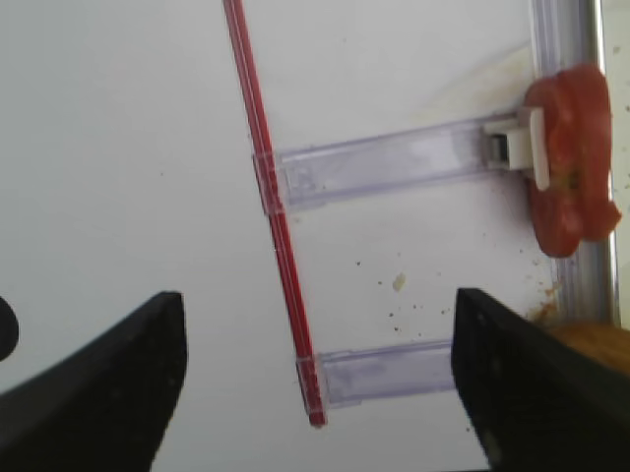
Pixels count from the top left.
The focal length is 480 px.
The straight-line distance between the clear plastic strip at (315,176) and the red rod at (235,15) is 4 in.
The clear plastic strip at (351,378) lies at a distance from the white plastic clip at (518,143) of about 7 in.
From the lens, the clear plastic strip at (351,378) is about 13 in away.
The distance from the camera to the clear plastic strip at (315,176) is 11 in.
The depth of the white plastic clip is 9 in.
